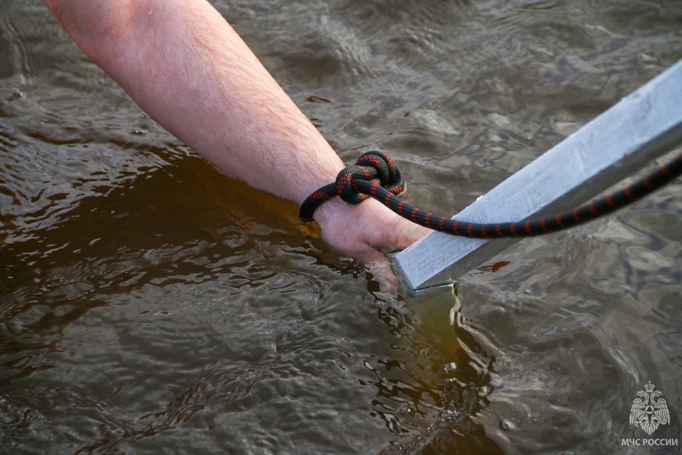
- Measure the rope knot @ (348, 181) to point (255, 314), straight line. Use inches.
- 5.8 inches
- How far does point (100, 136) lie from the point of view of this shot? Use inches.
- 31.5 inches
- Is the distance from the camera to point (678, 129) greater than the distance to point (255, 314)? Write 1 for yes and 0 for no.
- 0
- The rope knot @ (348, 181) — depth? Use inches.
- 22.9 inches
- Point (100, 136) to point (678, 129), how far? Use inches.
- 25.5 inches
